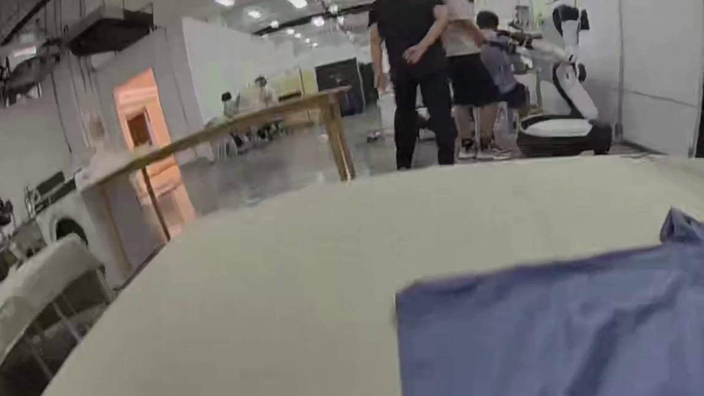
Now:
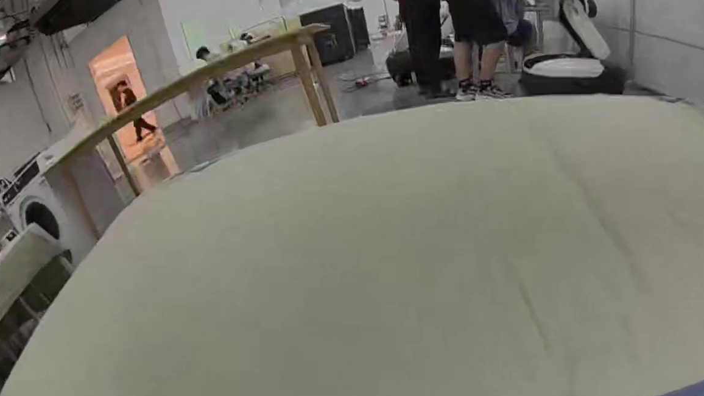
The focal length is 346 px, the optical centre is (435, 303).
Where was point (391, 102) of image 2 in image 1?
[394, 157]
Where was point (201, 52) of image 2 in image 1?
[225, 96]
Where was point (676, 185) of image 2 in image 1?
[610, 223]
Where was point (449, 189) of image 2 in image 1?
[452, 229]
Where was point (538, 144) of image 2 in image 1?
[515, 200]
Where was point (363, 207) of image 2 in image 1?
[395, 239]
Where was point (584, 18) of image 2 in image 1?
[575, 82]
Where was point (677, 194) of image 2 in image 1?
[608, 229]
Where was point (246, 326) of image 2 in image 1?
[325, 303]
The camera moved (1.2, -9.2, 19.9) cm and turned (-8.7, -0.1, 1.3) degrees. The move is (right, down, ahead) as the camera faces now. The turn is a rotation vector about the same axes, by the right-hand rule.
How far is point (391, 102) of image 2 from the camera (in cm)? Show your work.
In image 1: (394, 157)
Lens distortion: too large to triangulate
Depth ≈ 264.9 cm
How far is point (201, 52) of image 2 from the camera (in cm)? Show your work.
In image 1: (225, 96)
Lens distortion: too large to triangulate
Depth ≈ 430.4 cm
